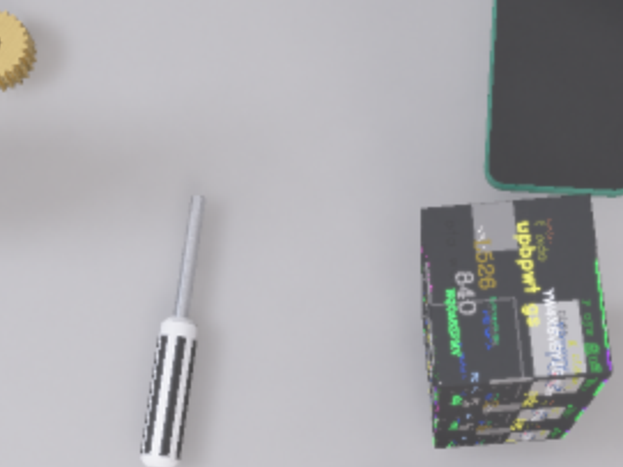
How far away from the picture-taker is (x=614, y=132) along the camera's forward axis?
789 millimetres

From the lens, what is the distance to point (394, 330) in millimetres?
781

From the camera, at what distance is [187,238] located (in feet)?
2.582

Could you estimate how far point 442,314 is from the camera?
56.7 cm

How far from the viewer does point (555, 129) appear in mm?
792

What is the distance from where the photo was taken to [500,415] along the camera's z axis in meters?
0.654

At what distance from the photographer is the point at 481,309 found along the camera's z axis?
0.566 meters

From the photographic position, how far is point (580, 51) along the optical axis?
0.801 m
